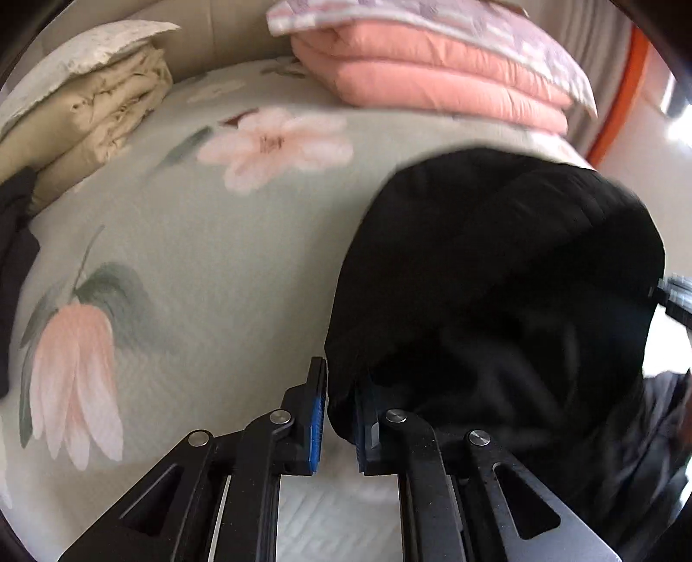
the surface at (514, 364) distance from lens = 11.0 centimetres
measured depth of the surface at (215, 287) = 17.6 centimetres
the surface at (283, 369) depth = 15.1 centimetres
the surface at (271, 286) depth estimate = 17.8 centimetres
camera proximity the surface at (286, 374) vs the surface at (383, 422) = the surface at (383, 422)
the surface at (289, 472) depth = 6.4 centimetres
